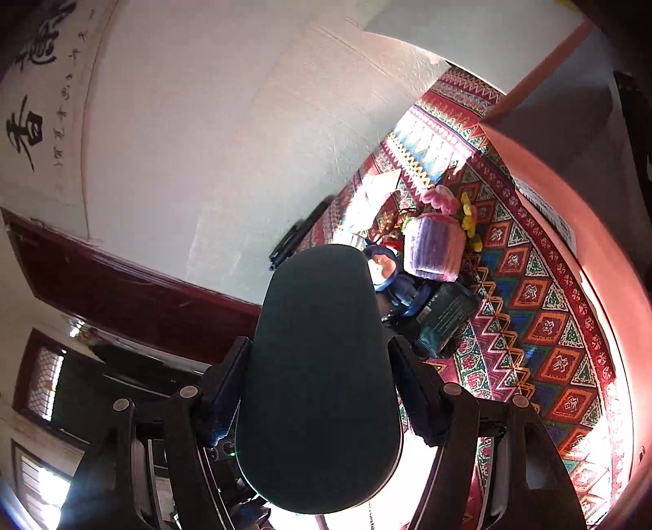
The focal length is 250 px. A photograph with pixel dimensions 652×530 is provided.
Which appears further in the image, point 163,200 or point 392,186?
point 163,200

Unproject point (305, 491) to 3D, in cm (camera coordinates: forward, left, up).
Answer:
(6.2, 0.5, -7.2)

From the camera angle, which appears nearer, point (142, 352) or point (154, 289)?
point (154, 289)

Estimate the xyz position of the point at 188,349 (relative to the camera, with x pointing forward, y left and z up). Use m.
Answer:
(1.581, 0.948, -0.517)

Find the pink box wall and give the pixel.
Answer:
(571, 195)

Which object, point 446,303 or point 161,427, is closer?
point 161,427

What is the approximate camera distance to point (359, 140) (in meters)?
0.591

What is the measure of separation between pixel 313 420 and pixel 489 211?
0.973 ft

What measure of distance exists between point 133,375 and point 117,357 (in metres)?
0.281

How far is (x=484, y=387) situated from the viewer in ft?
0.635

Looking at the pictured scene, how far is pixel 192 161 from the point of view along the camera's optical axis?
0.591 m

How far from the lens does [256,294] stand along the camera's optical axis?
3.458 ft

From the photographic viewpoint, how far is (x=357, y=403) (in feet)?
0.278

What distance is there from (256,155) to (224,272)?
1.652ft

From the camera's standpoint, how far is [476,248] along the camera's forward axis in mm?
248

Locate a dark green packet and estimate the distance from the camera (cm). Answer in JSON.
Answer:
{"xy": [446, 316], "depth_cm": 24.9}

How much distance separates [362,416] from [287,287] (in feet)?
0.236

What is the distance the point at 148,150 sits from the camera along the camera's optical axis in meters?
0.533

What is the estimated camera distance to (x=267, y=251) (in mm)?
876
